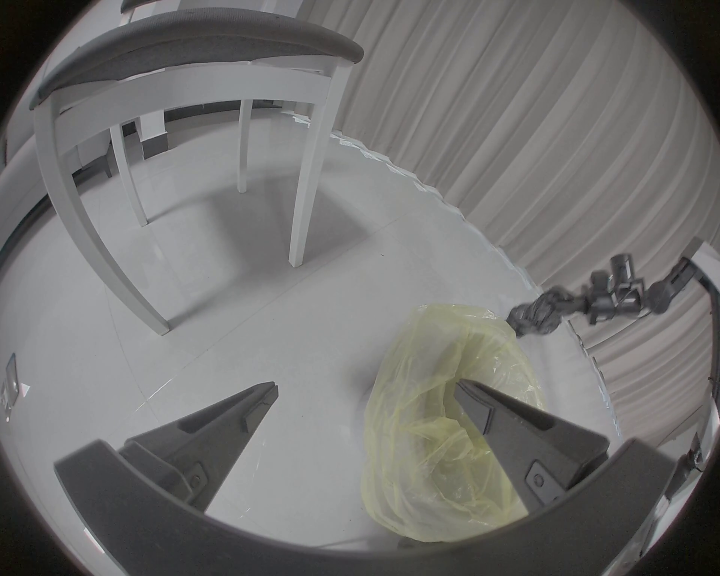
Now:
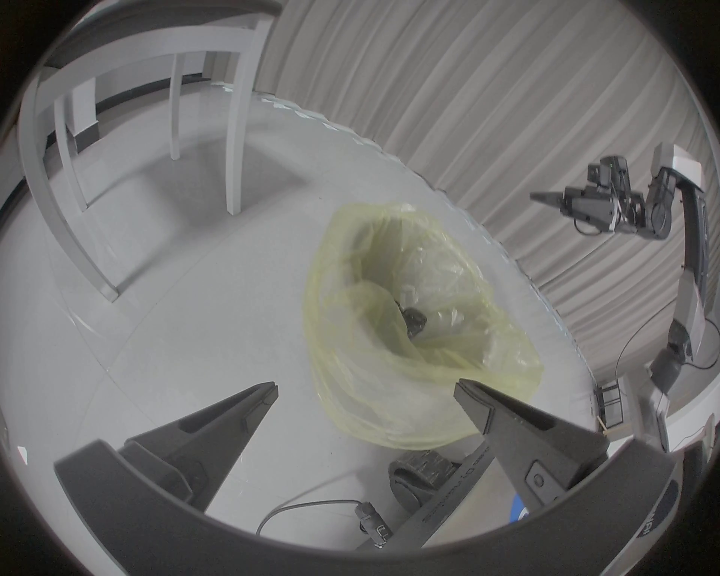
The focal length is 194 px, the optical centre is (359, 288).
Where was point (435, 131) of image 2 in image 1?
[500, 184]
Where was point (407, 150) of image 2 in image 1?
[468, 203]
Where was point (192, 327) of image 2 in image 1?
[240, 385]
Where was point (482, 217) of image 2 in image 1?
[540, 278]
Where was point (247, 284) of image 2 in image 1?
[301, 348]
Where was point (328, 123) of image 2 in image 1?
[392, 166]
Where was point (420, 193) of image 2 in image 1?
[480, 249]
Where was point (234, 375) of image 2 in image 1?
[276, 440]
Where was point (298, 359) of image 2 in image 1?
[341, 434]
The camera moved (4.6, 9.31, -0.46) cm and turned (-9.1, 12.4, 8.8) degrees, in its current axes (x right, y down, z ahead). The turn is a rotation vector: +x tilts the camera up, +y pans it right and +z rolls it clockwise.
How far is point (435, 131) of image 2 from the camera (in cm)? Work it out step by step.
In image 1: (500, 184)
Lens distortion: too large to triangulate
Depth by eye ≈ 87.8 cm
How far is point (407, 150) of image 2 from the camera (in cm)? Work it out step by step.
In image 1: (468, 203)
Lens distortion: too large to triangulate
Depth by eye ≈ 104.2 cm
